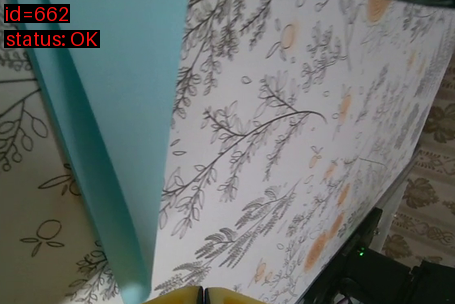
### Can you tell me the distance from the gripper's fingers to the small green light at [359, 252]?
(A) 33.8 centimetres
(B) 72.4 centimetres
A

